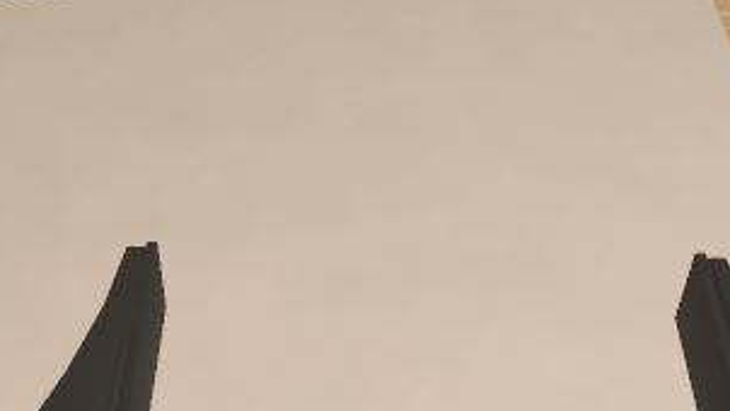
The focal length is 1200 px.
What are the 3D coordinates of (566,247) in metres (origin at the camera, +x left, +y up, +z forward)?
(-0.120, -0.025, 0.723)

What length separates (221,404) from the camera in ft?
2.164

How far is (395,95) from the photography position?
32.79 inches

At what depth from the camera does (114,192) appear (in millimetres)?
783

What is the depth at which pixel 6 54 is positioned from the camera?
2.947 feet

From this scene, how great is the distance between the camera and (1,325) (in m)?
0.709

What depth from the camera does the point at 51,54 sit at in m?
0.894

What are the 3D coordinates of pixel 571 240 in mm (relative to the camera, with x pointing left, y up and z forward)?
(-124, -21, 727)

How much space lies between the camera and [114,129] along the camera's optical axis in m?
0.828

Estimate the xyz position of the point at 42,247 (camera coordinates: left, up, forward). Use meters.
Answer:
(0.203, -0.027, 0.752)

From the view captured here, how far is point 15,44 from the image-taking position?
906mm

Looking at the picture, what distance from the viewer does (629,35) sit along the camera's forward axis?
86.3cm
